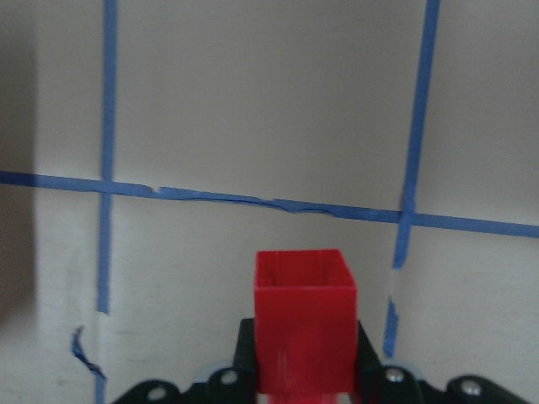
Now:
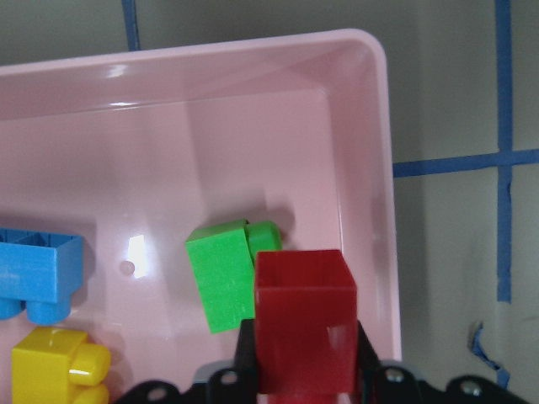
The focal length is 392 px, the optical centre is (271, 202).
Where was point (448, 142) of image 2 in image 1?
[57, 163]
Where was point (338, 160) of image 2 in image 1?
out of view
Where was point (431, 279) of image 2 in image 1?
[38, 280]
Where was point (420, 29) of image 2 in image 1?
[37, 60]
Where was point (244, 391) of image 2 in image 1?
on the gripper
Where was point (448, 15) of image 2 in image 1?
[62, 53]
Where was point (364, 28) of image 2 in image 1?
out of view
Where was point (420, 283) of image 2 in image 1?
[29, 282]
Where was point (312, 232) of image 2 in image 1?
out of view
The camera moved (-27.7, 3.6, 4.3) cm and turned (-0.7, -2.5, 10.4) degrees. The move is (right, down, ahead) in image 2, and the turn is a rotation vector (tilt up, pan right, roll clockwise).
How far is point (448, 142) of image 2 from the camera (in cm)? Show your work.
Same point in image 1: (57, 163)
Lens distortion: small
Corrected for the turn = (57, 163) rotated by (0.7, 2.5, -10.4) degrees = (75, 196)
Shift in x = 75 - 448 = -373 px
Pixels from centre = 75 - 271 = -196 px
Depth = (focal length * move right - pixels from centre * move ahead) / shift = (392 * (-27.7) - (-196) * 4.3) / (-373) = (-10858.4 - (-842.8)) / (-373) = -10015.6 / (-373) = 26.9 cm
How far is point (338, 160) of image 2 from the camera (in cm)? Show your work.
Same point in image 1: out of view, so can't triangulate
Depth: about 26.3 cm
